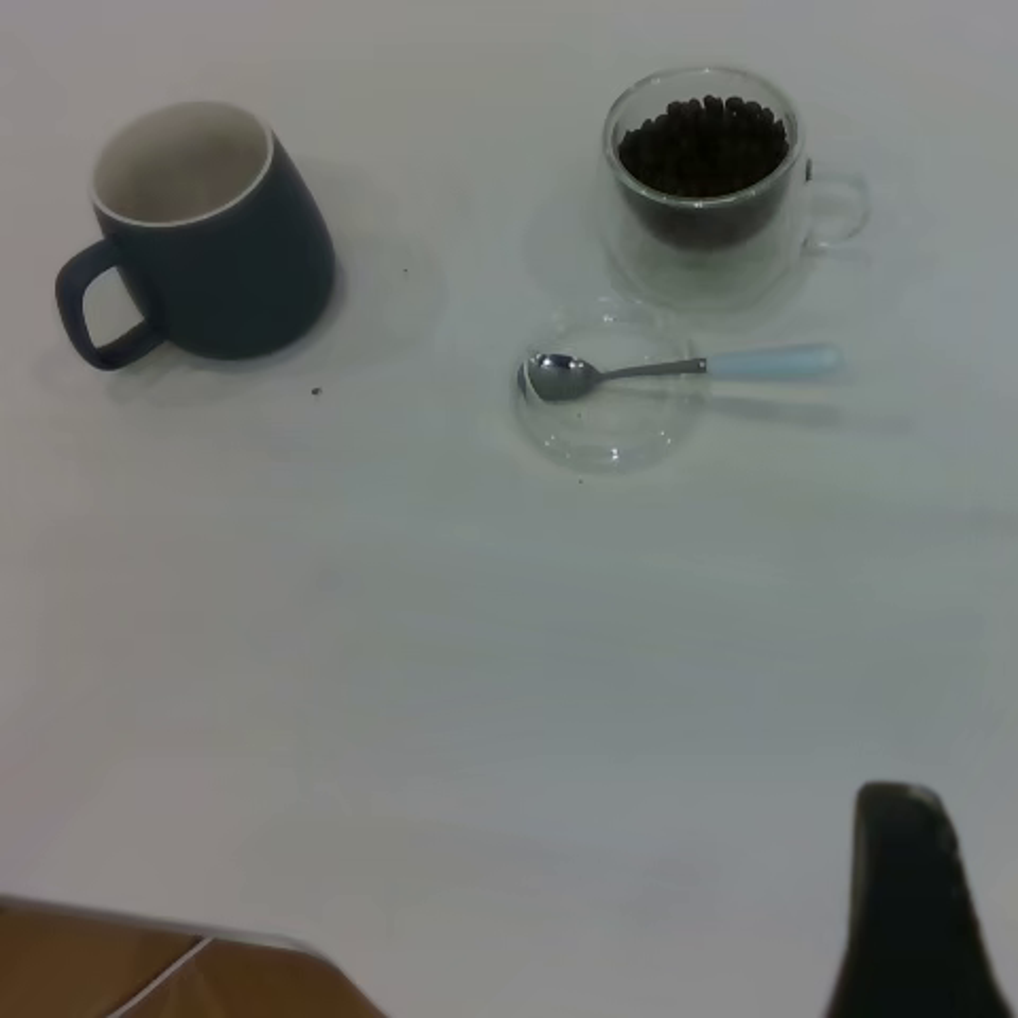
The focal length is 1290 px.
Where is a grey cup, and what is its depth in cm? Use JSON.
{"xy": [211, 268], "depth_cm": 54.8}
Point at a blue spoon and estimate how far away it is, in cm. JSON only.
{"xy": [681, 370], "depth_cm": 58.6}
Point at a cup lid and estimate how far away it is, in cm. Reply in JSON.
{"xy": [603, 433], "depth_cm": 57.1}
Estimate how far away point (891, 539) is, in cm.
53.6
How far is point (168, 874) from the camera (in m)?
0.48
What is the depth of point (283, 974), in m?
0.46
